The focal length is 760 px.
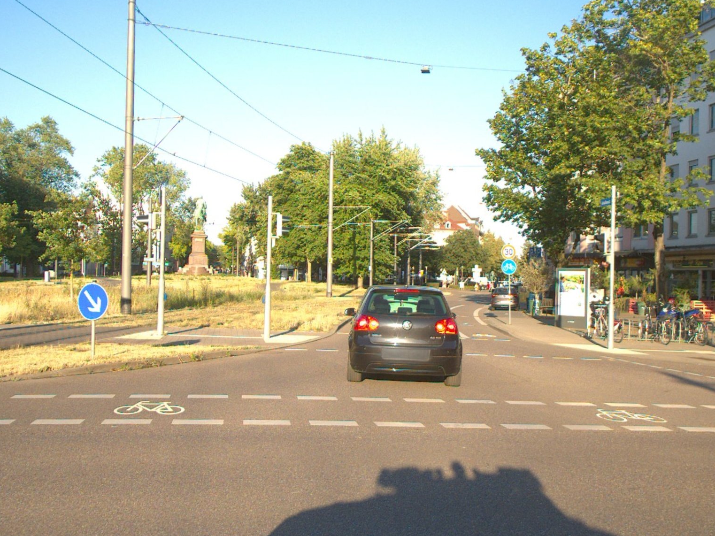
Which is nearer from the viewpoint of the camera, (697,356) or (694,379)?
(694,379)

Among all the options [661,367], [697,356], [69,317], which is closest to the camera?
[661,367]

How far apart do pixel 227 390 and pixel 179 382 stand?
3.47 ft

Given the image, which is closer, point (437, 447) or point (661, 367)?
point (437, 447)

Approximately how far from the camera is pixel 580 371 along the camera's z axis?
14.5m

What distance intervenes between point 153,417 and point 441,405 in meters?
3.50

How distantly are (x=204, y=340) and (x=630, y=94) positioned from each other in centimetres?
2138

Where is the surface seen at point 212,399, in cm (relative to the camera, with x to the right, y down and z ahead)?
(-177, 153, 920)

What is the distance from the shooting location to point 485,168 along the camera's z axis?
43973 mm

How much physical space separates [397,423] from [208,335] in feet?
38.7

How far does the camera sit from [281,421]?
788 cm

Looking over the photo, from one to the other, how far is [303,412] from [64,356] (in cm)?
630

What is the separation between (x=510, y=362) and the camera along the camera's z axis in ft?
51.4

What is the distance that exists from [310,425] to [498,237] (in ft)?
82.6

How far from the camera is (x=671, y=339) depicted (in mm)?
24551

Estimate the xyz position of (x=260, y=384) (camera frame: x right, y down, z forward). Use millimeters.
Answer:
(-1375, 1571, 10696)

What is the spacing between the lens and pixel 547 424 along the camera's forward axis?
8358 mm

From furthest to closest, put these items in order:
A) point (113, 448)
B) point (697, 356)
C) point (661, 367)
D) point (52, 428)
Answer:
point (697, 356), point (661, 367), point (52, 428), point (113, 448)

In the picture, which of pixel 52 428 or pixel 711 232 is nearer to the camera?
pixel 52 428

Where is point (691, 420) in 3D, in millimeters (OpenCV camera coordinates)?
(3943, 1723, 9085)

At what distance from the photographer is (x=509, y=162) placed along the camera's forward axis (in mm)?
40857

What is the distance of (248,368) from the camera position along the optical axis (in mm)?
12601

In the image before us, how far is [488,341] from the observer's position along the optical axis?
2175cm
